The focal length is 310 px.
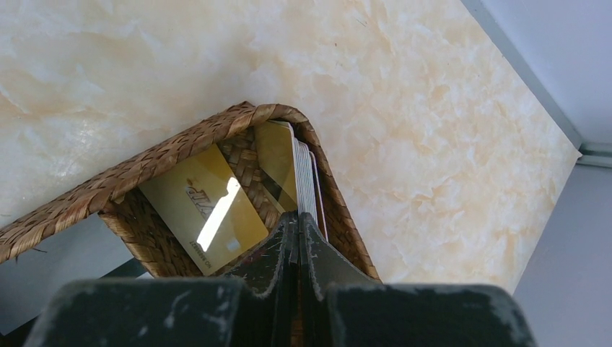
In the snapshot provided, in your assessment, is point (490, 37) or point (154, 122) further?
point (490, 37)

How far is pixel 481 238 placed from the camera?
0.363 m

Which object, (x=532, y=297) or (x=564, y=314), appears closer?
(x=564, y=314)

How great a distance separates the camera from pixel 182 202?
20.4cm

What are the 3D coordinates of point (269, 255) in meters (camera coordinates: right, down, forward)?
(-0.011, 0.023, 0.091)

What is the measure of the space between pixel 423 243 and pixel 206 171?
231mm

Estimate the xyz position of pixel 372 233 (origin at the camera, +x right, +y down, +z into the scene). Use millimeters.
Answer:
(62, 54, 289)

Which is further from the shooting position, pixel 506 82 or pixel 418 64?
pixel 506 82

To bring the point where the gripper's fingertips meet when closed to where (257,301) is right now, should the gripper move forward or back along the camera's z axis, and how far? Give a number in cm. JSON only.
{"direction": "back", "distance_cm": 10.7}

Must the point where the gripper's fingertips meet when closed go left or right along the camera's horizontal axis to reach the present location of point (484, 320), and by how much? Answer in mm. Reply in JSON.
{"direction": "right", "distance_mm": 22}

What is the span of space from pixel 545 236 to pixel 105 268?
557 mm

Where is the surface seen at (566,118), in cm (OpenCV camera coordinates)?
(34.0, -7.5, 40.2)

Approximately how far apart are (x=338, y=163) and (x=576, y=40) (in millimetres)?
261

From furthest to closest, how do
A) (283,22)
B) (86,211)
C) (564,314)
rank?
(564,314) > (283,22) > (86,211)

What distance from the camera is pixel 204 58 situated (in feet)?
0.655

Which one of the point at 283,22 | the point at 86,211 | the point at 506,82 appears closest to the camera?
the point at 86,211

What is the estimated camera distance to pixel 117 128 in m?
0.186

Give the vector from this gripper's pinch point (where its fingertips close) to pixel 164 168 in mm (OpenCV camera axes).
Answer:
(-56, -23, -17)

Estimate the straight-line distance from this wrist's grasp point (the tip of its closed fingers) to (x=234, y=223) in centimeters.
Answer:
8.6

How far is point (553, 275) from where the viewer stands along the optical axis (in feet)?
1.429

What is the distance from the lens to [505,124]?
34.4cm

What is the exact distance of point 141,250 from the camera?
13.3 centimetres

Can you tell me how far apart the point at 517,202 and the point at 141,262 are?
16.40 inches

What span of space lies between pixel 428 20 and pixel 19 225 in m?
0.319

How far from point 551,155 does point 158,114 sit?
0.456 m

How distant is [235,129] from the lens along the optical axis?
0.139 metres

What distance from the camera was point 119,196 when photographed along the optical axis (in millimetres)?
127
